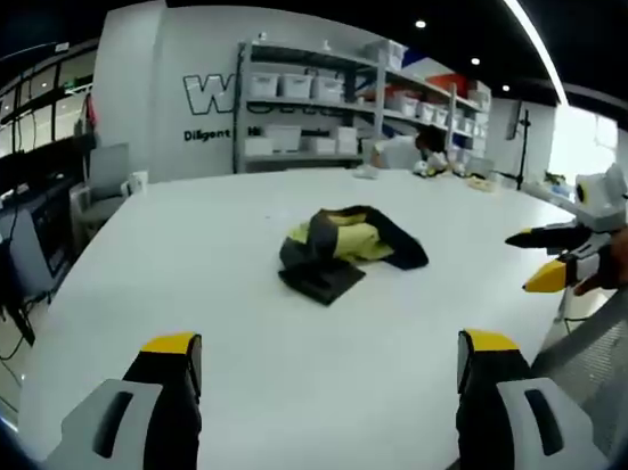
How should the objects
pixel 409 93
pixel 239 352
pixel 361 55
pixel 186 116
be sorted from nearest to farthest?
pixel 239 352
pixel 186 116
pixel 361 55
pixel 409 93

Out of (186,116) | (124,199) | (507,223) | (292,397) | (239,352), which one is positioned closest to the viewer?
(292,397)

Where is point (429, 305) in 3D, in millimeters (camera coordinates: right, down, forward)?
(168, 105, 316)

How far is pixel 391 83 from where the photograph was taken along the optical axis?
2849 mm

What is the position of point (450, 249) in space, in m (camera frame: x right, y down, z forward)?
(0.303, 0.035, 0.477)

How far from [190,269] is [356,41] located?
360.9 centimetres

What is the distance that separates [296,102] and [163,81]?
1.53 meters

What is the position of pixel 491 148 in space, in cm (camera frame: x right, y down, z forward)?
(393.5, -189.9, 404.7)

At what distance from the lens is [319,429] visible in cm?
16.0

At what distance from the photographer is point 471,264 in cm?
41.7

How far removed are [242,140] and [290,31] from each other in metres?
1.67

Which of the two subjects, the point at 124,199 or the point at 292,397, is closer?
the point at 292,397

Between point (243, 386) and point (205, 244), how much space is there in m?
0.32

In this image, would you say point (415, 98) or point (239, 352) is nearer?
point (239, 352)

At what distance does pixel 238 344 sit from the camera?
0.25 m

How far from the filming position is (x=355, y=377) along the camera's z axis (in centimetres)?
21.5

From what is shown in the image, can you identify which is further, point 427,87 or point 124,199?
point 427,87

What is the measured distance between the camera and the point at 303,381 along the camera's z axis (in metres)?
0.21

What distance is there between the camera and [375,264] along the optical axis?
0.42 metres

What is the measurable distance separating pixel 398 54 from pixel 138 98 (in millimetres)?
3080

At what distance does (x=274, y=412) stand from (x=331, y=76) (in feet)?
11.01

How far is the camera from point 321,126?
9.512 ft

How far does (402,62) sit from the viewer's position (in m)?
2.94
